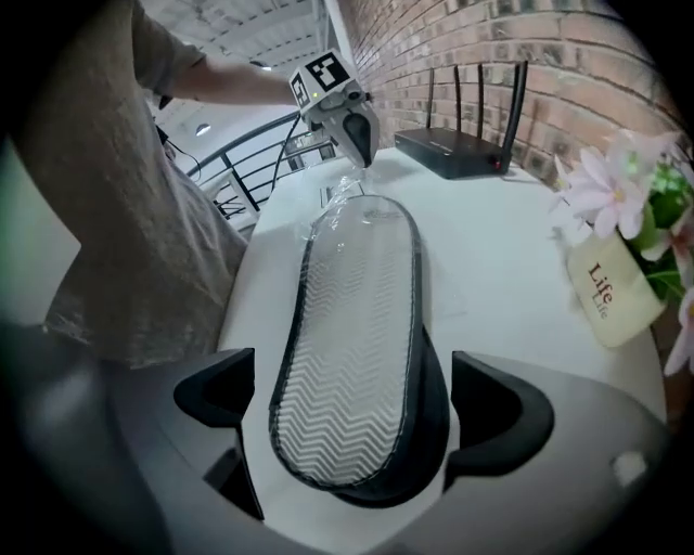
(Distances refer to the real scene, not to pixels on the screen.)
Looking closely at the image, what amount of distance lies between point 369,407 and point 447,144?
0.405 meters

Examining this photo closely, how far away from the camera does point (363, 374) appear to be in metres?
0.114

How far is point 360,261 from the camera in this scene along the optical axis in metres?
0.179

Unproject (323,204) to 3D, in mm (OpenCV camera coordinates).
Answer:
(-42, -115, 269)

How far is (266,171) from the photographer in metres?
1.508

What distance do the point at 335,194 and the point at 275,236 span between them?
0.426 feet

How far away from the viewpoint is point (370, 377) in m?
0.111

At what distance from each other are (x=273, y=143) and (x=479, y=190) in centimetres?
187.6

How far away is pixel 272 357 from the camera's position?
136 mm

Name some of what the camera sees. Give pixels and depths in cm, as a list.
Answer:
- slipper (354, 324): 14.0 cm

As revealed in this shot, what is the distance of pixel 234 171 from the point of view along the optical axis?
131.1 centimetres

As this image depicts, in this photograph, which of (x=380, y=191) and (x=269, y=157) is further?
(x=269, y=157)

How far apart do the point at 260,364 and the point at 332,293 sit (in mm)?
100

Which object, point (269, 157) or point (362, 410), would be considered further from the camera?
point (269, 157)

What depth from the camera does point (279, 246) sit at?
0.229 metres

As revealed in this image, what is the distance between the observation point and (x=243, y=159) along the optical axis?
1312mm

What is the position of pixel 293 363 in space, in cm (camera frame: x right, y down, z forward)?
(-4.8, 8.1, 12.9)

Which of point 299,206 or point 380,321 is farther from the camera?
point 299,206
